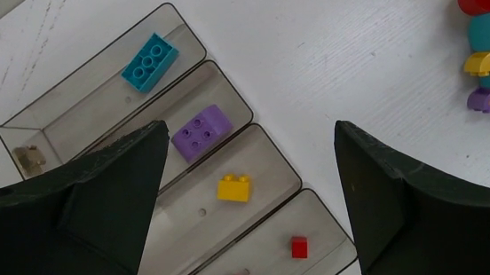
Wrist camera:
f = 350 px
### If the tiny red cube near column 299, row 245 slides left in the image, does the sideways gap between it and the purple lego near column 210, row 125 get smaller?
Yes.

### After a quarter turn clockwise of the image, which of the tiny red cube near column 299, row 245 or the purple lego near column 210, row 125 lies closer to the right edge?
The purple lego.

